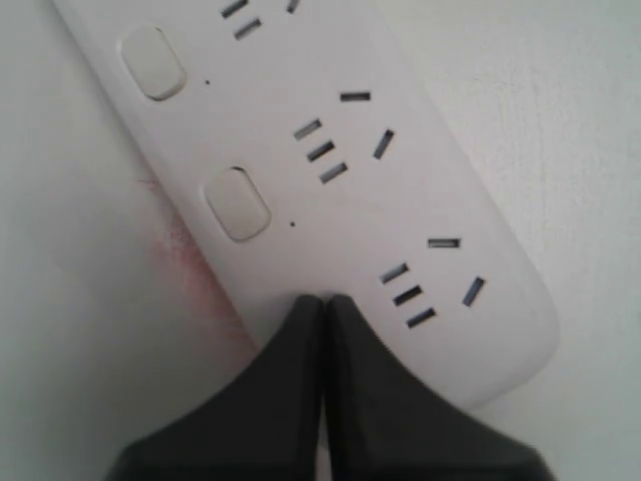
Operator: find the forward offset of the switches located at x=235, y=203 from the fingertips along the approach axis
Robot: 0.016 metres
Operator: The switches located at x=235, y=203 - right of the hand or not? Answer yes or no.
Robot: no
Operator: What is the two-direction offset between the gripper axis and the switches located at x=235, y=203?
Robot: left: 0.022 metres, up: 0.034 metres
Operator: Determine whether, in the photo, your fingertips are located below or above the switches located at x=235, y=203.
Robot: below
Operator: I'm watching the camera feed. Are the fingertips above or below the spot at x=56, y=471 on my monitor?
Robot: above
